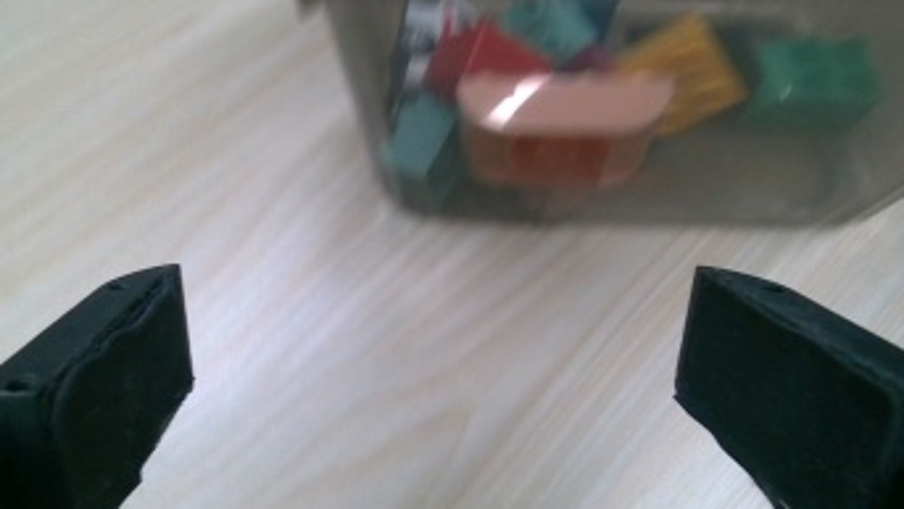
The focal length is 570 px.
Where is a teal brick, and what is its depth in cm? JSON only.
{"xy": [818, 93], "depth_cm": 14.9}
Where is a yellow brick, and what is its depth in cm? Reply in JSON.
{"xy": [681, 51], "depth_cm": 13.9}
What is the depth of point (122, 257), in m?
0.24
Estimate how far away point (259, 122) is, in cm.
27.0
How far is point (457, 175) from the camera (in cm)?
20.4
